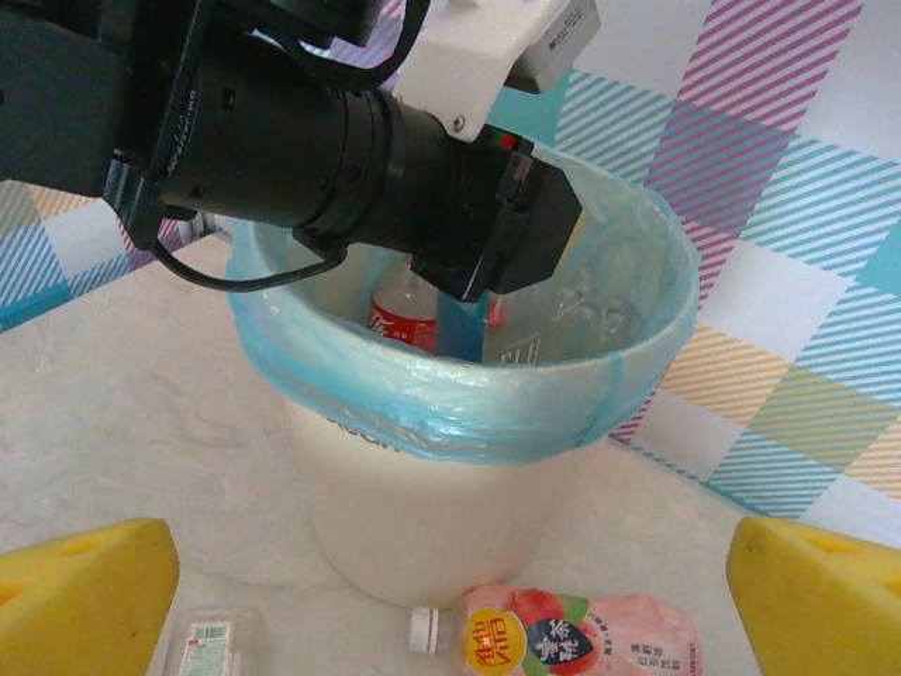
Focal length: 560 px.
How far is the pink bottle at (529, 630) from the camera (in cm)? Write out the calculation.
Actual size ≈ 20.6 cm
Edge pixels: (411, 630), (696, 630)
Size in the image = 696 − 411 = 285 px
Distance from the camera = focal length × actual size ÷ size in the image = 560 × 20.6 ÷ 285 = 40.5 cm
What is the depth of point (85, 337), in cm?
62.8
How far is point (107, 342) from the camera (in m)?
0.63
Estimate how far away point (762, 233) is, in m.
0.44
